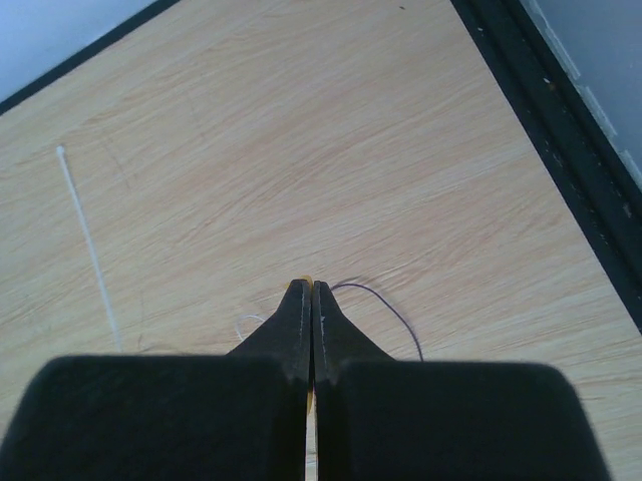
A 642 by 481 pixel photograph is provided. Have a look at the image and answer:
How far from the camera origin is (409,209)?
345 mm

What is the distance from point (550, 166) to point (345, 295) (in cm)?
20.6

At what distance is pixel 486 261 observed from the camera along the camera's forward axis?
32.6cm

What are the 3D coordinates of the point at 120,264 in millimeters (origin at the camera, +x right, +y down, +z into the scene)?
(-212, 22, 411)

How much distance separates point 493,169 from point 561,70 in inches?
4.43

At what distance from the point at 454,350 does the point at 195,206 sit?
0.913ft

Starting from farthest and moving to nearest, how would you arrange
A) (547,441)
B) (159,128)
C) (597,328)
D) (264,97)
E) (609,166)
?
(159,128) → (264,97) → (609,166) → (597,328) → (547,441)

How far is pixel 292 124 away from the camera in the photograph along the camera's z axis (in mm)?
381

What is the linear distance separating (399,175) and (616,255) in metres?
0.189

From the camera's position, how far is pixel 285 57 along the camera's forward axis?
390 mm

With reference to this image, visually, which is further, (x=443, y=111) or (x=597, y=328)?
(x=443, y=111)

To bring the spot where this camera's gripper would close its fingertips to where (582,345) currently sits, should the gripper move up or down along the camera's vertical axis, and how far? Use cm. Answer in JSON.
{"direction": "down", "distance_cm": 6.1}

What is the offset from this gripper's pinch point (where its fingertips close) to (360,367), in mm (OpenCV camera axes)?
(9, -8, -116)

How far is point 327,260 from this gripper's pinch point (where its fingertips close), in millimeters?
210

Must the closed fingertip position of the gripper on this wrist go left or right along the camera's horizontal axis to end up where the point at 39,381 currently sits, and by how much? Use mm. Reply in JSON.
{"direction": "left", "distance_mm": 18}

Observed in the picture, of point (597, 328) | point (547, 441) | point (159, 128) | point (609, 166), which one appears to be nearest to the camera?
point (547, 441)

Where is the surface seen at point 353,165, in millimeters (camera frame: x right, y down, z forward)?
(28, -71, 362)

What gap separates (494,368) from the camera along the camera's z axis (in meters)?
0.033

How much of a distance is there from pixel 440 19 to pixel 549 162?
16.2cm

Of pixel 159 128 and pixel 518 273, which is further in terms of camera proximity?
pixel 159 128

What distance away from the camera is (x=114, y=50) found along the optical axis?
1.451 feet

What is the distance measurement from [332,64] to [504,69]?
6.13 inches

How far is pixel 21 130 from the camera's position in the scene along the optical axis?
46.3 centimetres

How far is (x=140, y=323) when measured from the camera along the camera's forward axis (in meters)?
0.397

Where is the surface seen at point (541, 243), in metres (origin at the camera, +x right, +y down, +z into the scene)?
(0.177, 0.000, 0.317)

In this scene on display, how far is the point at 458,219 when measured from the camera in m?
0.334

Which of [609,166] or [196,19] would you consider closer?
[609,166]
